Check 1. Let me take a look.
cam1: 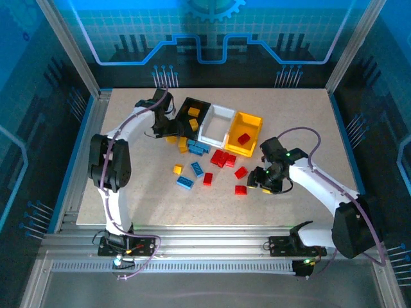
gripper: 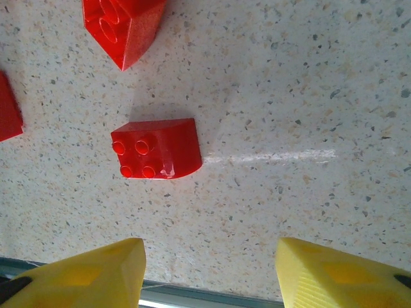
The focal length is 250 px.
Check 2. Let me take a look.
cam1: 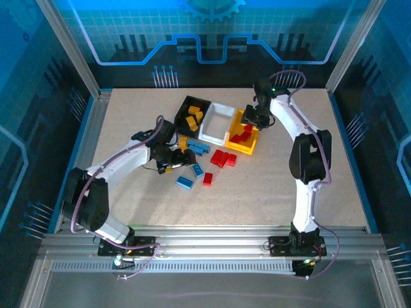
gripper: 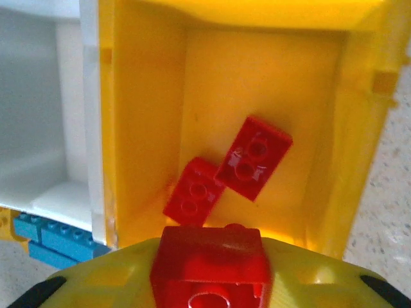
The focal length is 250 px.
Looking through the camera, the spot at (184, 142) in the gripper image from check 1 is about 14.7 cm away.
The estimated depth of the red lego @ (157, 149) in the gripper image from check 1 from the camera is 14.3 cm.
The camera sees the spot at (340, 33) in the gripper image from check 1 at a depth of 10.9 cm.
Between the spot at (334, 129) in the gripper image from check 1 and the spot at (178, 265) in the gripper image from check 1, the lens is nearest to the spot at (334, 129) in the gripper image from check 1.
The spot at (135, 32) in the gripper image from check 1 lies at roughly 11.0 cm from the camera.
